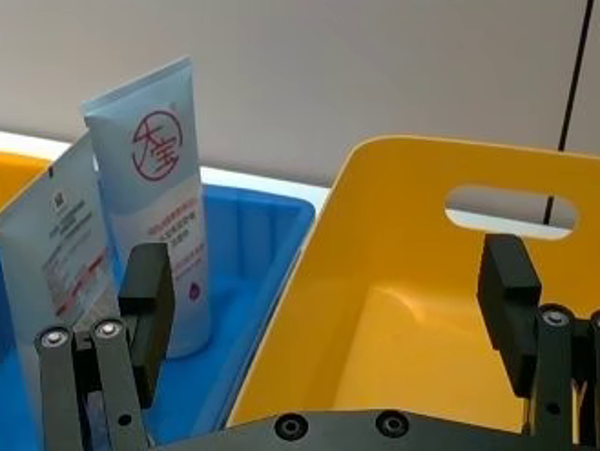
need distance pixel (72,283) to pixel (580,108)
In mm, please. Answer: Roughly 369 millimeters in a straight line.
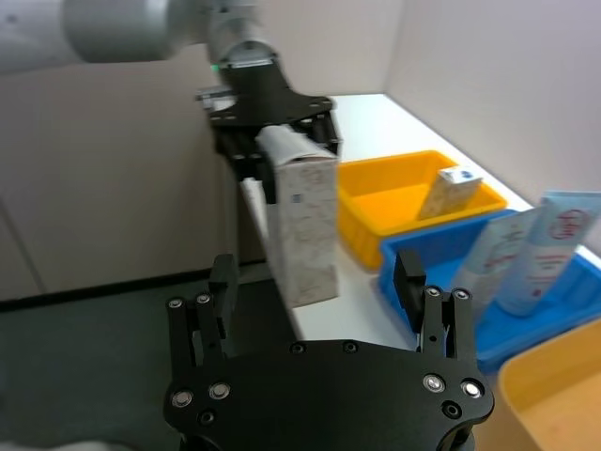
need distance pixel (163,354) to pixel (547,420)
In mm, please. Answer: Roughly 1038 millimeters in a straight line.
